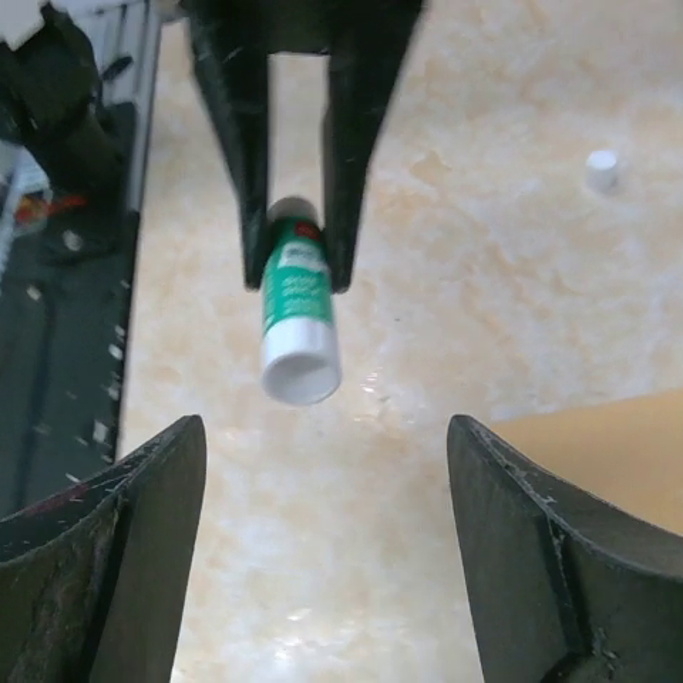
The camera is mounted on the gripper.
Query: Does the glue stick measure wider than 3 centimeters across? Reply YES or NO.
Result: NO.
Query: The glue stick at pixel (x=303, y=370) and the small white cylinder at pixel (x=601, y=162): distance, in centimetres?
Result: 36.7 centimeters.
